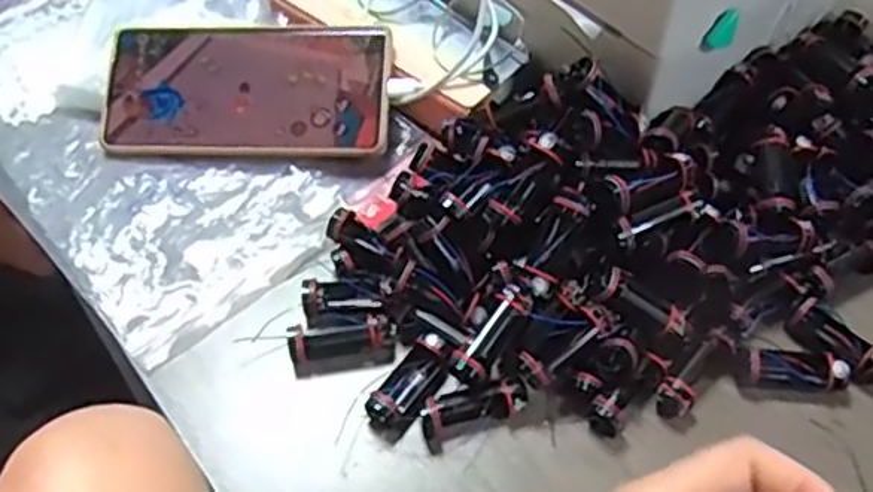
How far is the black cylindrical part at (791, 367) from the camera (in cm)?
40.2
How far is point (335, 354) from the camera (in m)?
0.403
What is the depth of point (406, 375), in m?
0.395
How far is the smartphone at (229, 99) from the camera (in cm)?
49.1
